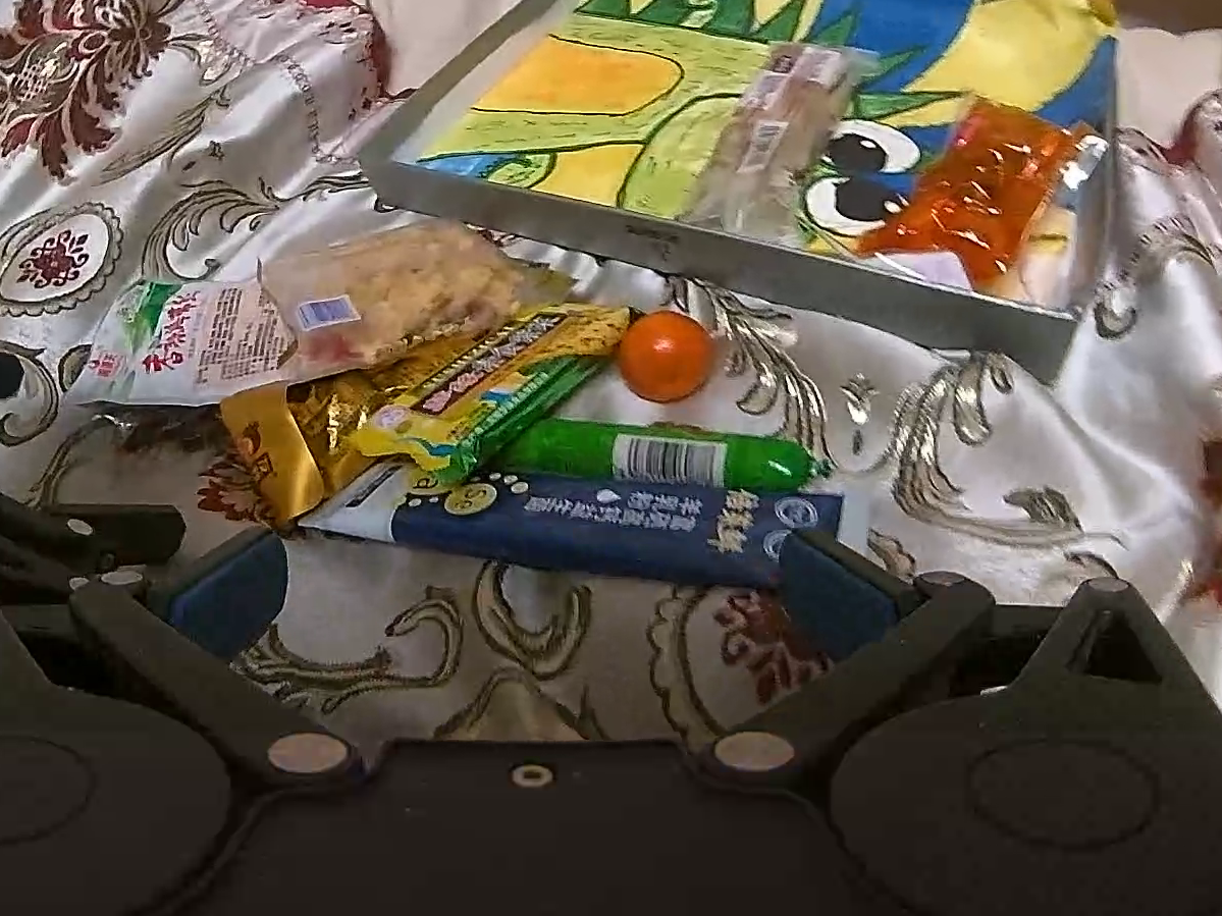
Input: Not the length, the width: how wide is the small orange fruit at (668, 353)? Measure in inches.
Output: It measures about 1.3 inches.
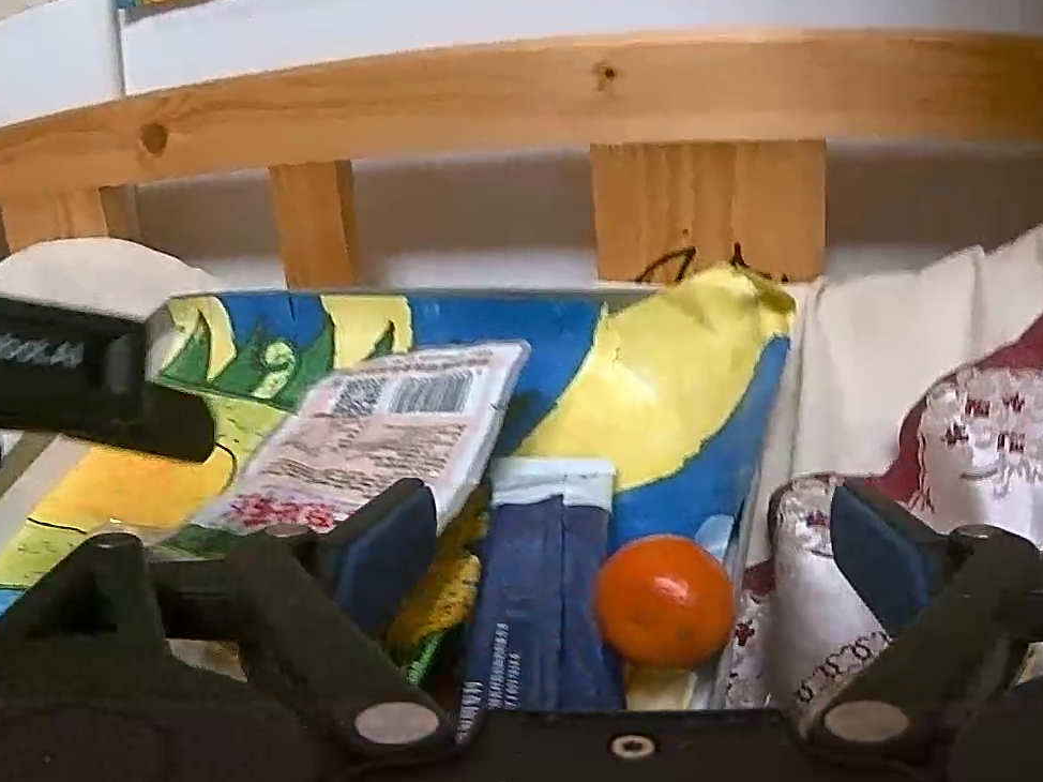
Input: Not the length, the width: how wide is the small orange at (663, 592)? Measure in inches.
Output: It measures about 1.3 inches.
